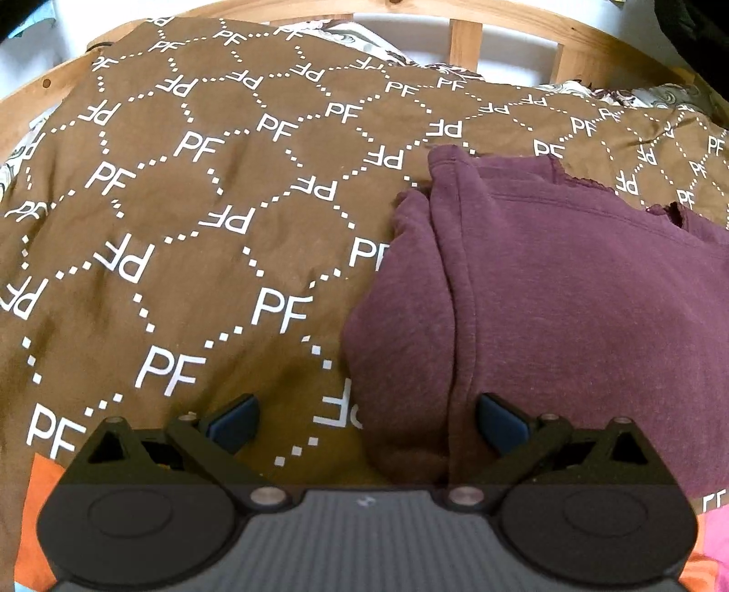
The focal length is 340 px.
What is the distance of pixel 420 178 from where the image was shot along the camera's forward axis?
256 millimetres

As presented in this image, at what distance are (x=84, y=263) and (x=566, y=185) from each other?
0.350 metres

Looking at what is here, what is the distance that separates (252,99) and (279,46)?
10.3cm

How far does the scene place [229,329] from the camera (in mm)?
170

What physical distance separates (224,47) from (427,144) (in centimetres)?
22.8

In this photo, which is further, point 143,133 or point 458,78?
point 458,78

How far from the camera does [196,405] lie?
144mm

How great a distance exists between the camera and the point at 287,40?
27.0 centimetres

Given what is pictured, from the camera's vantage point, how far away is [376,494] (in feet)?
0.200

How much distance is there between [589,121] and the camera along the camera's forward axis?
0.262 metres

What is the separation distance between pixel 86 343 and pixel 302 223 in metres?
0.151

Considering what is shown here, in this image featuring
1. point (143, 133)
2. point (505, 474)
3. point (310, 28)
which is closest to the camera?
point (505, 474)

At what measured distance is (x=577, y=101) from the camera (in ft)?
0.926

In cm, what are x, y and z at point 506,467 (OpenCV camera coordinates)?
(3.2, 3.5, 7.0)

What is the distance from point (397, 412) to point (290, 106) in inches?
10.60

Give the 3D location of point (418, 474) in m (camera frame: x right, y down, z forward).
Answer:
(0.020, 0.066, 0.132)

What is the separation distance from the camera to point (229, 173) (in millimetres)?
210

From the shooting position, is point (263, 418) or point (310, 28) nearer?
point (263, 418)

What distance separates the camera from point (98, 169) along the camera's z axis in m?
0.160

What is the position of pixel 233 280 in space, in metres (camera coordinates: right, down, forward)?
(-0.078, -0.022, 0.184)

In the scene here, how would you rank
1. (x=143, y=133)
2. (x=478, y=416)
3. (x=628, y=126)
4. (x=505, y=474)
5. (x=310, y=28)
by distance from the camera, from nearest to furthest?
(x=505, y=474), (x=478, y=416), (x=143, y=133), (x=628, y=126), (x=310, y=28)

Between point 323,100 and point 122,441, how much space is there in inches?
12.41
